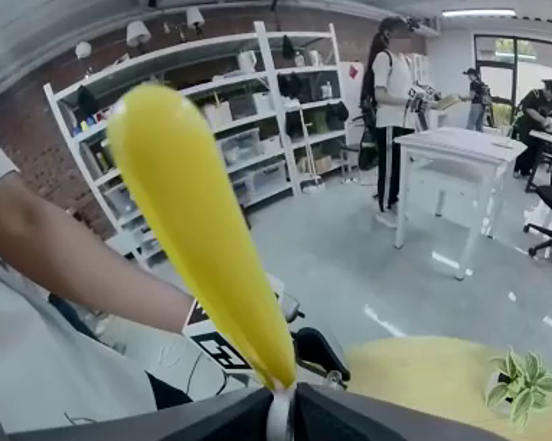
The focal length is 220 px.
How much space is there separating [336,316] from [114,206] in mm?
2144

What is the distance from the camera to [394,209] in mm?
1869

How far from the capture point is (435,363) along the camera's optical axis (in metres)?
0.216

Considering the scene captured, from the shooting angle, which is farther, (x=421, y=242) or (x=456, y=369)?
(x=421, y=242)

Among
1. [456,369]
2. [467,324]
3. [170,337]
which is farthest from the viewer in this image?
[170,337]

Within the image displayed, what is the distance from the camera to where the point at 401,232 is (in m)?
1.470

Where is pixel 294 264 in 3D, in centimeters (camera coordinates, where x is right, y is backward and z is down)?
(14.1, -164.2, 33.2)

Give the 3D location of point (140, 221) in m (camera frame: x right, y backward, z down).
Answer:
(-1.310, -1.994, -0.043)

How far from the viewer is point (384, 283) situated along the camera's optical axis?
126.2cm

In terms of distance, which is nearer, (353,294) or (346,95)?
(353,294)

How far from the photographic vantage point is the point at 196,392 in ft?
2.899

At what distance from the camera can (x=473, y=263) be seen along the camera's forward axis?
3.841ft

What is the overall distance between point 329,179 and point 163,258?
2.264 meters

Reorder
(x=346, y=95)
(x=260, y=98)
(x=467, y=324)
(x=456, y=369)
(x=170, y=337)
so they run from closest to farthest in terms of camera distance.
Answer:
1. (x=456, y=369)
2. (x=467, y=324)
3. (x=170, y=337)
4. (x=260, y=98)
5. (x=346, y=95)

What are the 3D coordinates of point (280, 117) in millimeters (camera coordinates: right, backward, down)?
(36, -2363, -1116)

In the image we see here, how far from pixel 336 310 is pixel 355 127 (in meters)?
2.612

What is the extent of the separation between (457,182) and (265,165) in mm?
1847

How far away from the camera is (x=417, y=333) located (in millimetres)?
900

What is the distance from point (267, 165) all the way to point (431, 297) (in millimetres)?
2016

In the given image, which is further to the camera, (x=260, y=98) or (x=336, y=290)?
(x=260, y=98)

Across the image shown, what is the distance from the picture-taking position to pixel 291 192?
2855mm

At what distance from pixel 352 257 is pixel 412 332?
72.2 cm

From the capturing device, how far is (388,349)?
25.9 cm
